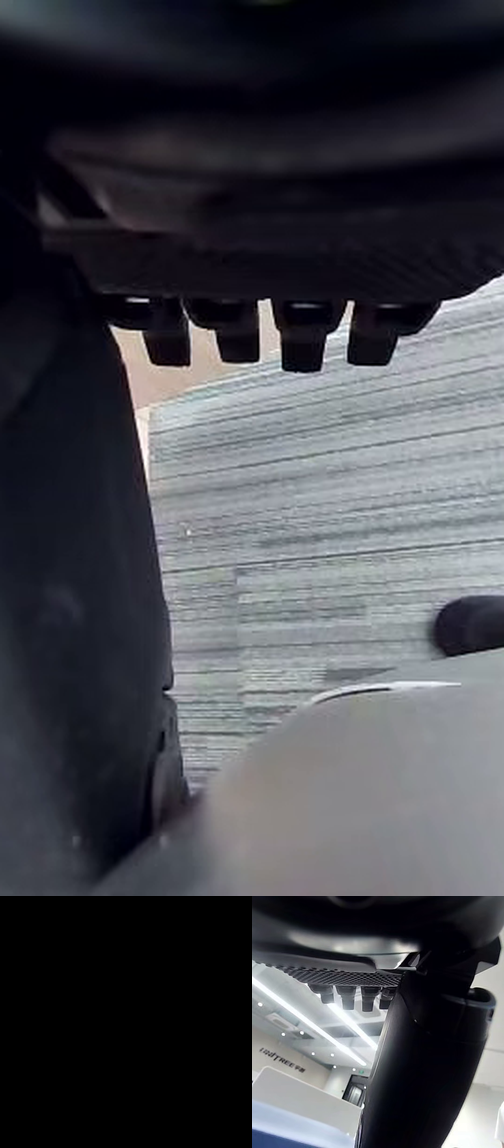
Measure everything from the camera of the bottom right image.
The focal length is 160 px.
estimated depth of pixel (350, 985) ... 11.6 cm.
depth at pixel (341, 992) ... 13.1 cm.
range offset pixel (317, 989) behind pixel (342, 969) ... 5.6 cm.
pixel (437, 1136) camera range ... 5.3 cm.
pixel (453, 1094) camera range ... 4.8 cm.
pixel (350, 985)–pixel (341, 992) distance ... 1.8 cm.
